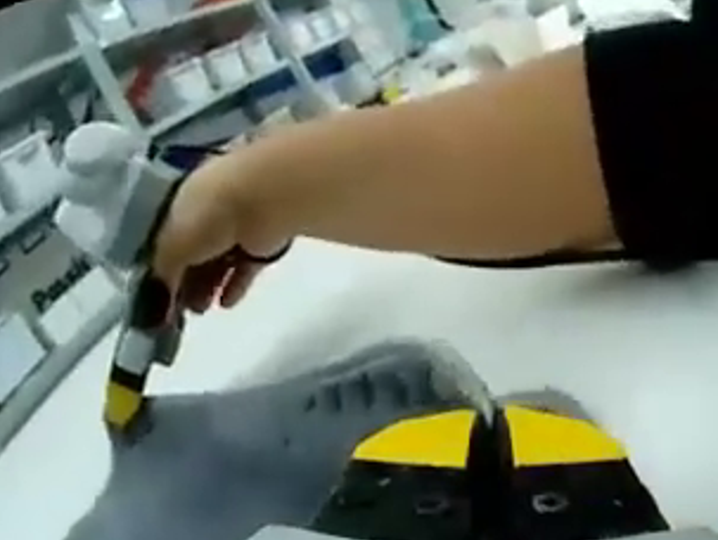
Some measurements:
Determine whether the point at 261,50 is located at a distance greater than 500cm from the camera. True or false?
Answer: False.
Looking at this photo, is the point at 482,332 farther from the camera than the point at 91,434? True or false?
Answer: False.
Quick one: depth of the point at 238,207, in cm?
Answer: 27.4
How much distance lies between the point at 536,88 and the point at 261,50, point to point, in cm?
Answer: 341.3
How far is the point at 186,358 from where the picture was taken, in cm?
Answer: 53.2
